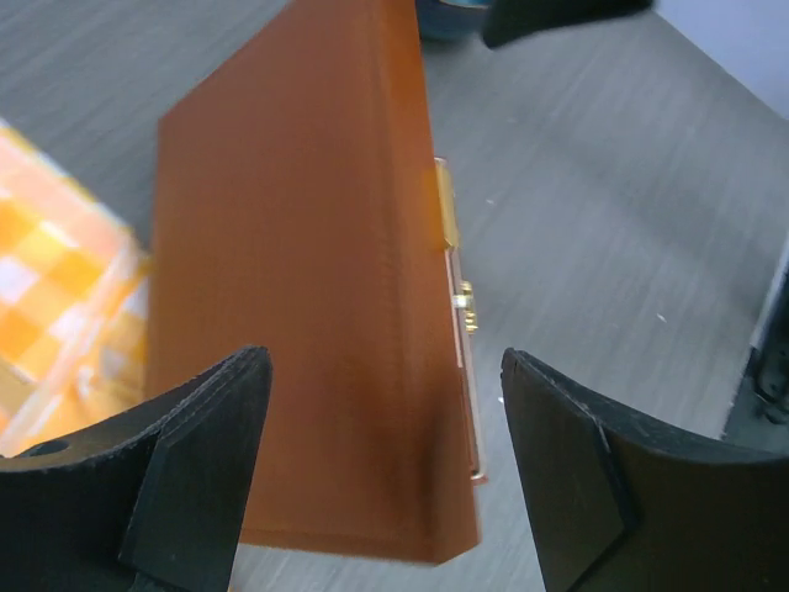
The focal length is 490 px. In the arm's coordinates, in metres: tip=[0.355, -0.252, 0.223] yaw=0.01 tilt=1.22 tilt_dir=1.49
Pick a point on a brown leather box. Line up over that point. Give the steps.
Brown leather box: at (300, 246)
Where the gripper would land: (315, 418)
Gap right in the picture ≈ -0.025 m
Gap up in the picture ≈ 0.054 m
Picture right, in the arm's axes = (cos(yaw), sin(yaw)) = (cos(0.01), sin(0.01)) = (1.000, 0.010)
Picture up, in the arm's axes = (-sin(yaw), cos(yaw)) = (-0.010, 1.000)
Move = gap right × picture right + gap up × picture up = -0.025 × (1.000, 0.010) + 0.054 × (-0.010, 1.000) = (-0.026, 0.054) m
Goal = tip + move = (0.355, -0.252) + (-0.026, 0.054) = (0.329, -0.198) m
Distance to move = √((-0.026)² + 0.054²) = 0.060 m
Lined up before moving (within 0.02 m)? 0.060 ≥ 0.02, so no
